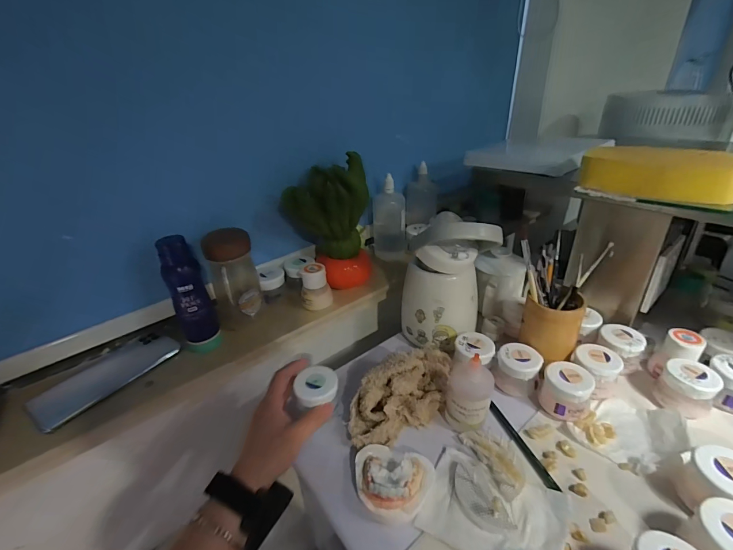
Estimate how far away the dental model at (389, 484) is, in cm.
34.9
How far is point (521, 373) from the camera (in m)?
0.43
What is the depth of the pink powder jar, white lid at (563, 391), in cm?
41.5
